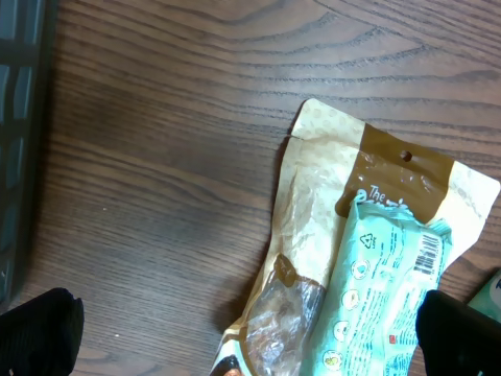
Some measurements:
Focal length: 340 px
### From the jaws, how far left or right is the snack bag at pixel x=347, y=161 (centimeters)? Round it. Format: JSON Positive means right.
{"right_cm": 7}

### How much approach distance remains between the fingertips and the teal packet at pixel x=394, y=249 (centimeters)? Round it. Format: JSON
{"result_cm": 10}

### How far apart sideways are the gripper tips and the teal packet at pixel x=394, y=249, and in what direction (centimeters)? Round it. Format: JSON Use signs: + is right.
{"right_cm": 9}

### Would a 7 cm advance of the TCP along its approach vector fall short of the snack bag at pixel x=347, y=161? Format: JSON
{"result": true}

